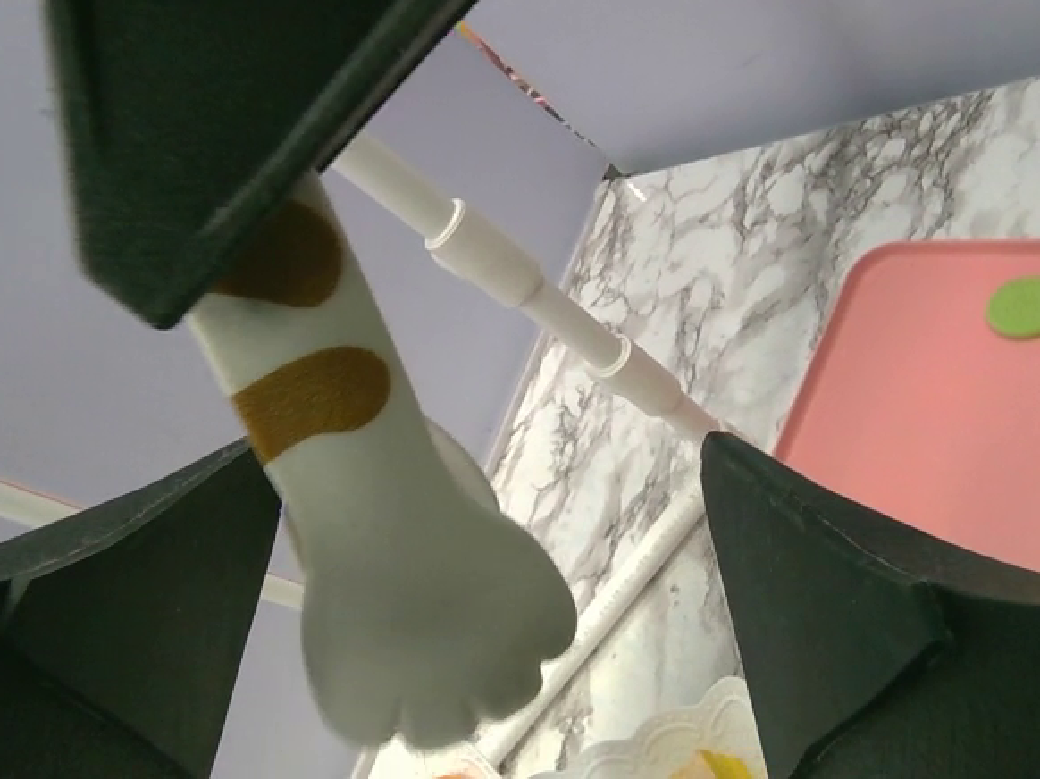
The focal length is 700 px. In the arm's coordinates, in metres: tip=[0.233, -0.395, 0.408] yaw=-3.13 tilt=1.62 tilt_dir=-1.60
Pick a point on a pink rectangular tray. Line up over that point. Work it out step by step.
Pink rectangular tray: pixel (933, 420)
Where the gripper would land: (1033, 775)
Gap right in the image ≈ 0.035 m, after correcting for the viewing angle (in raw pixels, the point is left of the landing spot)
Gap up in the image ≈ 0.205 m
Image right, in the arm's axes = (cos(yaw), sin(yaw)) = (cos(-3.13), sin(-3.13)) = (-1.000, -0.012)
Image up, in the arm's axes = (-sin(yaw), cos(yaw)) = (0.012, -1.000)
Move = gap right × image right + gap up × image up = 0.035 × (-1.000, -0.012) + 0.205 × (0.012, -1.000) = (-0.033, -0.205) m
New position = tip + move = (0.233, -0.395) + (-0.033, -0.205) = (0.200, -0.600) m
Distance to move = √((-0.033)² + (-0.205)²) = 0.208 m
Lined up already (within 0.02 m)? 0.208 ≥ 0.02, so no
